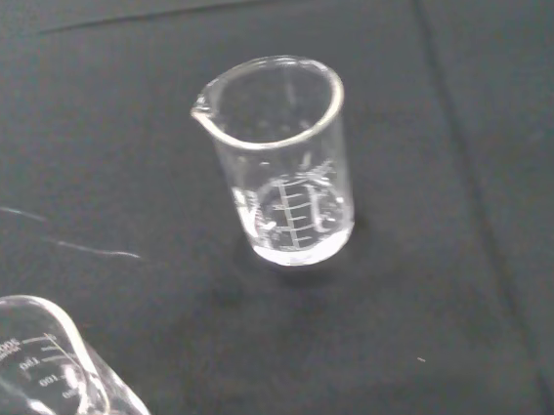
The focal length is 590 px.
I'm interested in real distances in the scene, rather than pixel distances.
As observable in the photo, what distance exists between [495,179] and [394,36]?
16.1 centimetres

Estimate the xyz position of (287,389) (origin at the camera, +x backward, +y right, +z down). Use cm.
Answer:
(-29.4, 0.5, 9.0)

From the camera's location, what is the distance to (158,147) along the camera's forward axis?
425 mm

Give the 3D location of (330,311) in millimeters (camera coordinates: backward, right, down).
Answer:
(-317, 29, 56)

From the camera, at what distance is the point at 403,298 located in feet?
1.03

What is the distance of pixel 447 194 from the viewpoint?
1.163 feet

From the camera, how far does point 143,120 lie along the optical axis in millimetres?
447

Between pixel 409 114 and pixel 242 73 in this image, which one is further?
pixel 409 114

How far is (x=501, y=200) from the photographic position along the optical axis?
1.133 feet

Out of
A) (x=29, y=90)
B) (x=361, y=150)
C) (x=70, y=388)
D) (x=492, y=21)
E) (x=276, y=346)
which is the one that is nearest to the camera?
(x=70, y=388)

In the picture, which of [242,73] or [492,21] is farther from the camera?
[492,21]

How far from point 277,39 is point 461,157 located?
19.2 cm

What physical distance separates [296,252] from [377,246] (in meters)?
0.05

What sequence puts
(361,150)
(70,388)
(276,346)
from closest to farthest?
(70,388), (276,346), (361,150)

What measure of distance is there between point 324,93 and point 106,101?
22.6 cm

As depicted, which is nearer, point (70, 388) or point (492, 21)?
point (70, 388)

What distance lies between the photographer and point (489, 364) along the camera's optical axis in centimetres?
28.5

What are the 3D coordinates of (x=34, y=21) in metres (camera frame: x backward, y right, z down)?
(-0.563, -0.223, -0.171)

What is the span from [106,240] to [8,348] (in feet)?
0.43

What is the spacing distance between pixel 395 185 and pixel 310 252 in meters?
0.07

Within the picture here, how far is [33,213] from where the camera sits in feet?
1.32

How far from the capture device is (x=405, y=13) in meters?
0.48

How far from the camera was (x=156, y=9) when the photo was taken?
543mm
